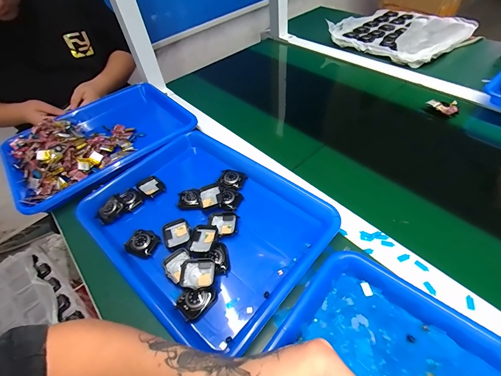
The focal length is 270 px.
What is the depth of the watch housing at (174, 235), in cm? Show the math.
Edges: (163, 239), (190, 228)
Real size: about 4.1 cm
Size in pixels = sqrt((190 - 163)^2 + (239 - 228)^2) = 29 px
Distance from the camera = focal length * real size / size in pixels = 270 * 4.1 / 29 = 38.2 cm
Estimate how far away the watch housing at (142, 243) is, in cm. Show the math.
Edges: (152, 231), (133, 254)
Real size: about 4.3 cm
Size in pixels = sqrt((152 - 133)^2 + (254 - 231)^2) = 30 px
Distance from the camera = focal length * real size / size in pixels = 270 * 4.3 / 30 = 38.7 cm
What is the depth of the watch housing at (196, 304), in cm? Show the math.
Edges: (183, 315), (212, 287)
Real size: about 4.9 cm
Size in pixels = sqrt((212 - 183)^2 + (315 - 287)^2) = 40 px
Distance from the camera = focal length * real size / size in pixels = 270 * 4.9 / 40 = 33.1 cm
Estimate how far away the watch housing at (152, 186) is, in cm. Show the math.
Edges: (141, 192), (160, 180)
Real size: about 3.9 cm
Size in pixels = sqrt((160 - 141)^2 + (192 - 180)^2) = 22 px
Distance from the camera = focal length * real size / size in pixels = 270 * 3.9 / 22 = 47.9 cm
